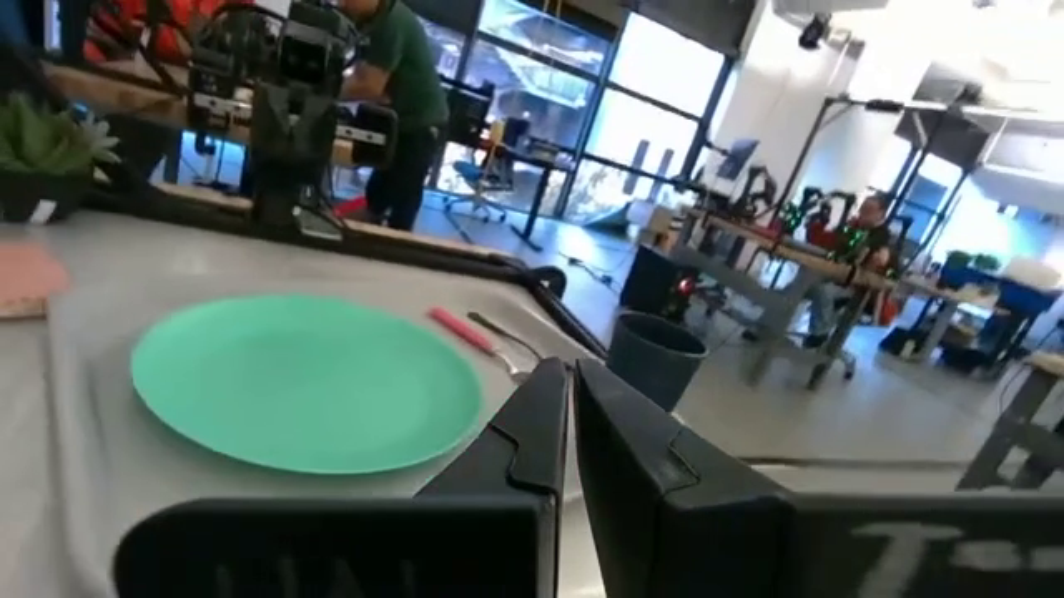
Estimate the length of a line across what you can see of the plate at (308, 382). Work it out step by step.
Real size ≈ 23.8 cm
Edges: (130, 375), (481, 393)
Size in pixels = √((481 - 130)² + (393 - 375)²) = 351 px
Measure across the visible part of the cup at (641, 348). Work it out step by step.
Real size ≈ 7.2 cm
Edges: (612, 331), (690, 379)
Size in pixels = √((690 - 612)² + (379 - 331)²) = 92 px
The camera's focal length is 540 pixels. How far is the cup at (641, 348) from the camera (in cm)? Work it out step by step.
Distance = focal length × real size / size in pixels = 540 × 7.2 / 92 = 42.3 cm
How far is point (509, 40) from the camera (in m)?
4.762
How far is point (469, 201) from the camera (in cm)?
477.3
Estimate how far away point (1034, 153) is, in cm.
457.2
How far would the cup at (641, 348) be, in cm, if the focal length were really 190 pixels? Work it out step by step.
Distance = focal length × real size / size in pixels = 190 × 7.2 / 92 = 14.9 cm
